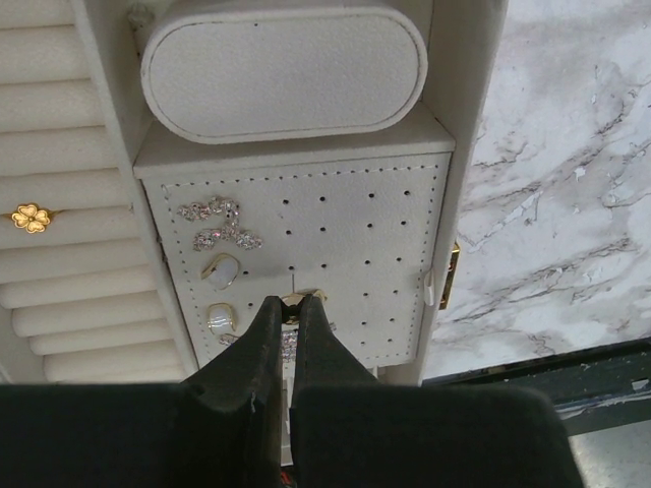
the spot at pixel column 201, row 278 z-depth (inches) = 6.0
farther one between the spot at pixel column 169, row 191 and the spot at pixel column 604, row 308 = spot at pixel column 604, row 308
real distance the spot at pixel column 599, row 292 to the spot at pixel column 150, row 78 (inches) = 13.2
sensor-to-spot at pixel column 150, row 78 distance (inches) = 4.1
the spot at pixel column 471, row 28 to the spot at pixel column 169, row 191 dist (inches) = 3.8
distance from camera to the spot at pixel column 471, row 28 (inches) = 4.6
depth to the spot at pixel column 599, row 292 (inches) = 12.7
